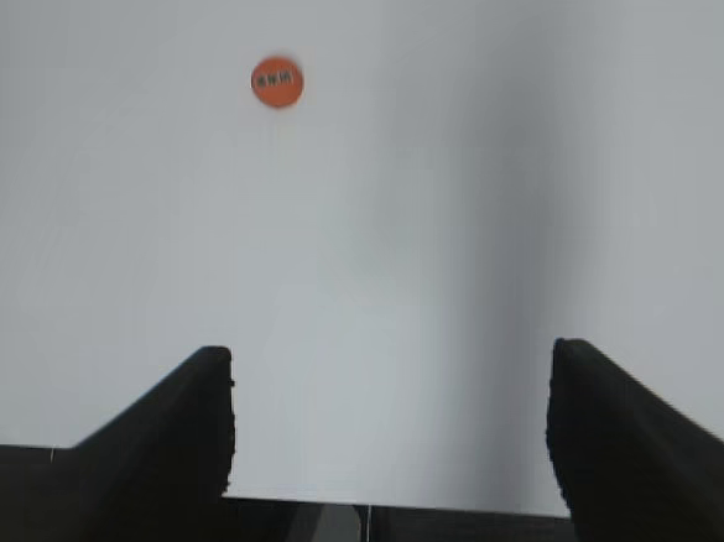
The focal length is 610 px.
The gripper's vertical error to the cap, expressed in its own frame, is 1.8 cm up.
The left/right displacement of the cap relative to the tool tip is 6.6 cm left.
